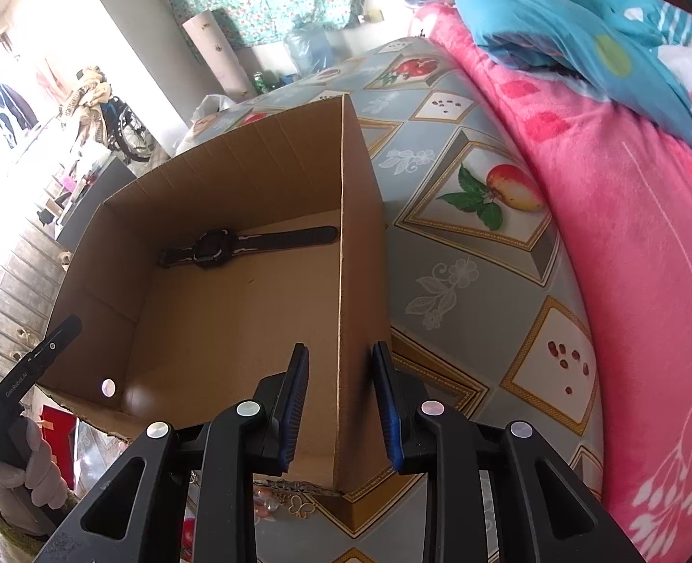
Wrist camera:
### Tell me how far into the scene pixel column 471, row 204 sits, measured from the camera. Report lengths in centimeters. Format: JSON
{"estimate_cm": 21.8}

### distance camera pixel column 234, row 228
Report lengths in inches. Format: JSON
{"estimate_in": 11.6}

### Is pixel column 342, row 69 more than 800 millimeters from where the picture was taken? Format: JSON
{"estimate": false}

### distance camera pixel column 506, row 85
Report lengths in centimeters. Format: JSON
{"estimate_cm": 27.0}

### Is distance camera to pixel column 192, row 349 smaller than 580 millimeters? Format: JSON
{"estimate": true}

